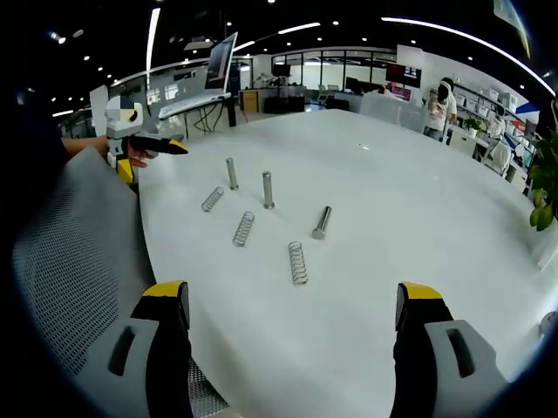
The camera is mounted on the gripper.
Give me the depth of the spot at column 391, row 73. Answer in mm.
2561
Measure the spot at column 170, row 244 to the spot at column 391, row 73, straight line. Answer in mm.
4244
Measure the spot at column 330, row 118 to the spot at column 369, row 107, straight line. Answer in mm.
405
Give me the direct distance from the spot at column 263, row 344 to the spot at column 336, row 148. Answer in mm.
482
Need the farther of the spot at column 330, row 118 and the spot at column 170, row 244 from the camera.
spot at column 330, row 118
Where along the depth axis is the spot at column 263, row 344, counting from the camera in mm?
131
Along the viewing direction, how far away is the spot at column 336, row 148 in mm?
486
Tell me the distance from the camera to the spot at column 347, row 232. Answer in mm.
239
